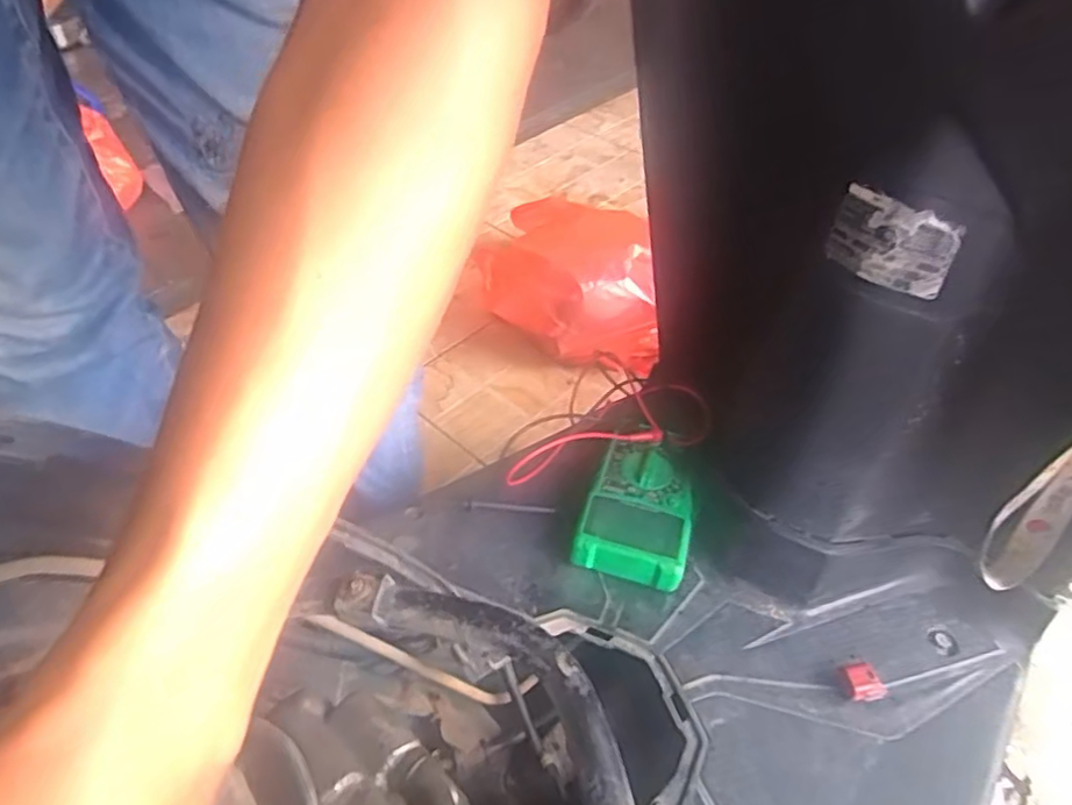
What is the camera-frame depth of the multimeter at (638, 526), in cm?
54.0
